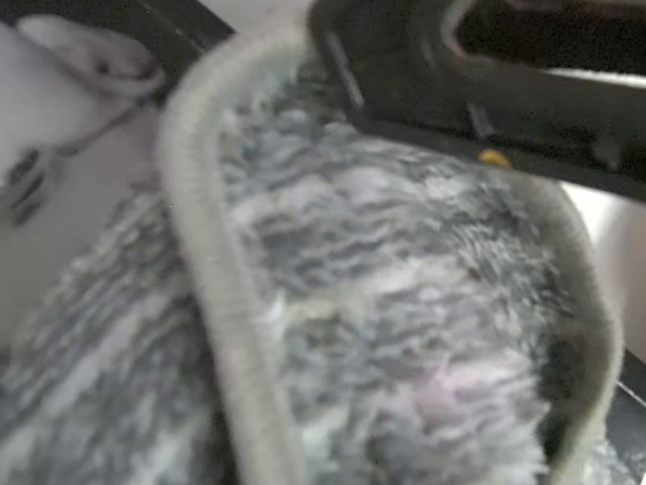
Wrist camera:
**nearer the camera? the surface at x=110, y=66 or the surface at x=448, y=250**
The surface at x=448, y=250

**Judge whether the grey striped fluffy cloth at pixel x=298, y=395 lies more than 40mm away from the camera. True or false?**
True

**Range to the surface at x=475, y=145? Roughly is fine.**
Roughly 75mm

